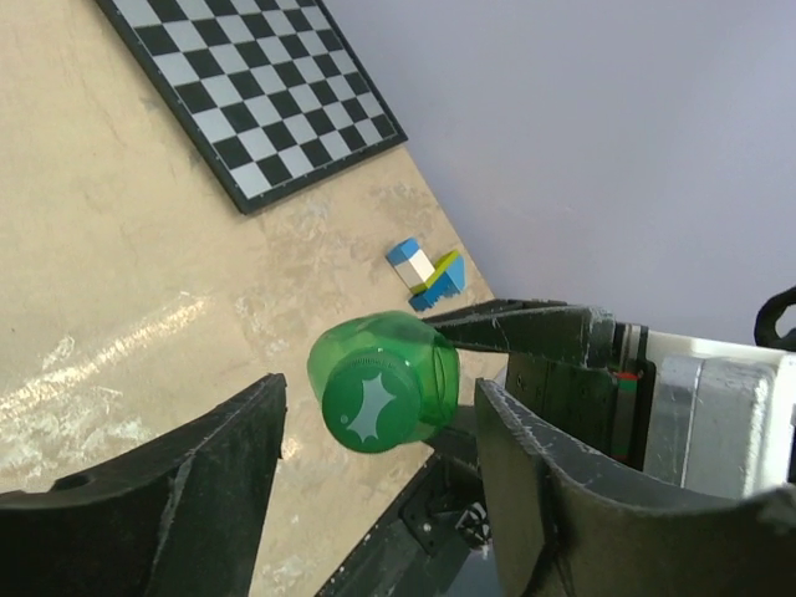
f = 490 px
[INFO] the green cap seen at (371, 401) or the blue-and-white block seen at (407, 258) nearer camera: The green cap.
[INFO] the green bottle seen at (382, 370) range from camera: 14.4 centimetres.
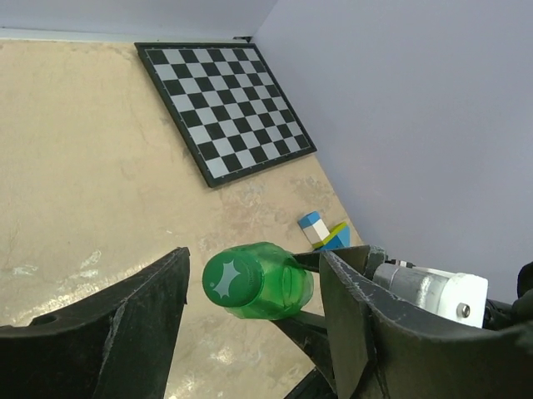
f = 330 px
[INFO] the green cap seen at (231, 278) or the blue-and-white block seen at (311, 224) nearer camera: The green cap.
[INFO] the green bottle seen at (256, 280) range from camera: 17.4 centimetres.
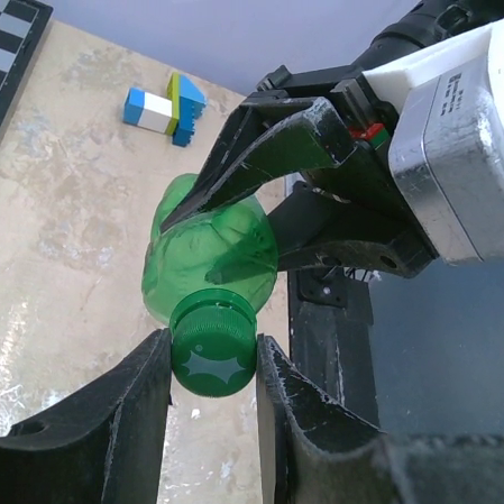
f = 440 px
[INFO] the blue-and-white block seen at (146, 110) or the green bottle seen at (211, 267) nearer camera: The green bottle.
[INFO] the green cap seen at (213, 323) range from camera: 13.6 centimetres.
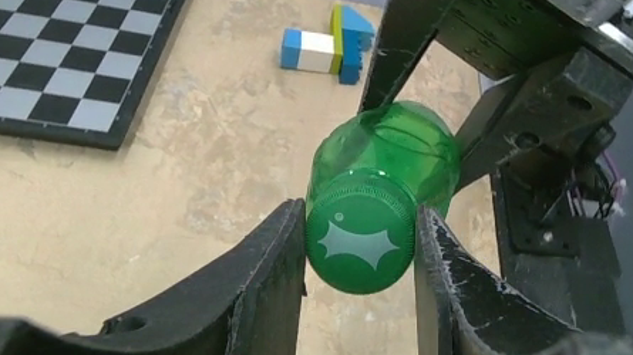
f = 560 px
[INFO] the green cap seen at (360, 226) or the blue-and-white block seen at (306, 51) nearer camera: The green cap.
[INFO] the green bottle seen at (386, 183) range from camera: 14.5 centimetres.
